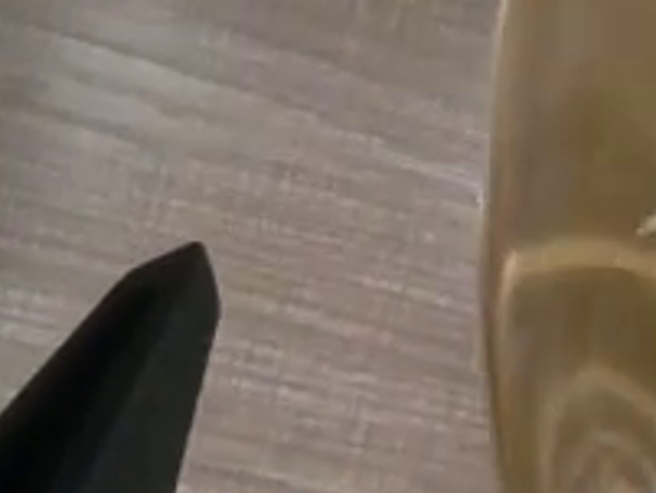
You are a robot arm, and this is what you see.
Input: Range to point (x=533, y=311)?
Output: About 18.1 centimetres from the camera.
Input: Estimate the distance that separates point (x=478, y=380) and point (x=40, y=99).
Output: Around 9.1 centimetres, point to point.
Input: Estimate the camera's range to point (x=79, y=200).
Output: The camera is 19.7 centimetres from point (x=79, y=200).
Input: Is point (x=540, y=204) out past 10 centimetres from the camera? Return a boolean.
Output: true
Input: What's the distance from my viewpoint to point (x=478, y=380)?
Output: Around 18.3 centimetres.
